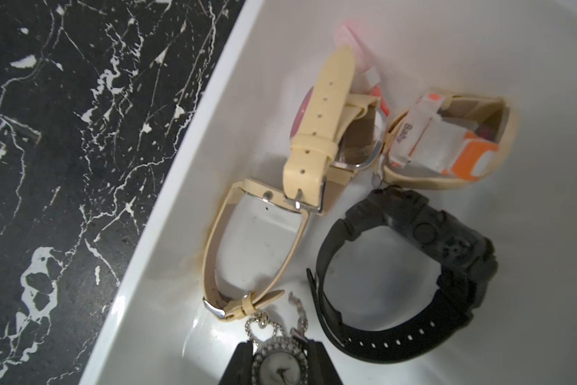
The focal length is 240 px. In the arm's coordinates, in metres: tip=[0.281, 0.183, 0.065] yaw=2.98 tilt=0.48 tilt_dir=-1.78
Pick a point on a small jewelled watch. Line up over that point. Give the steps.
Small jewelled watch: pixel (278, 374)
Spot straight below the gripper: (295, 355)
Offset right in the picture ~ -0.007 m
Offset up in the picture ~ -0.001 m
Picture right, in the arm's axes = (cos(yaw), sin(yaw)) = (cos(2.98), sin(2.98)) = (-0.987, 0.161)
Picture up, in the arm's axes = (-sin(yaw), cos(yaw)) = (-0.161, -0.987)
Move = offset right * picture right + offset up * picture up = -0.007 * (-0.987, 0.161) + (-0.001) * (-0.161, -0.987) = (0.007, 0.000) m
Target = tip + move = (0.281, 0.183) + (0.007, 0.000) = (0.288, 0.183) m
Distance to move = sqrt(0.007**2 + 0.000**2) = 0.007 m
Lined up before the move (within 0.02 m)? 0.007 < 0.02, so yes
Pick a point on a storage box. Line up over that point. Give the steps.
Storage box: pixel (171, 237)
Spot straight below the gripper: (295, 355)
Offset right in the picture ~ -0.049 m
Offset up in the picture ~ 0.044 m
Picture right, in the arm's axes = (cos(yaw), sin(yaw)) = (cos(2.98), sin(2.98)) = (-0.987, 0.161)
Picture up, in the arm's axes = (-sin(yaw), cos(yaw)) = (-0.161, -0.987)
Move = offset right * picture right + offset up * picture up = -0.049 * (-0.987, 0.161) + 0.044 * (-0.161, -0.987) = (0.041, -0.051) m
Target = tip + move = (0.281, 0.183) + (0.041, -0.051) = (0.322, 0.132) m
Distance to move = sqrt(0.041**2 + (-0.051)**2) = 0.065 m
Lined up before the move (within 0.02 m)? 0.065 >= 0.02, so no
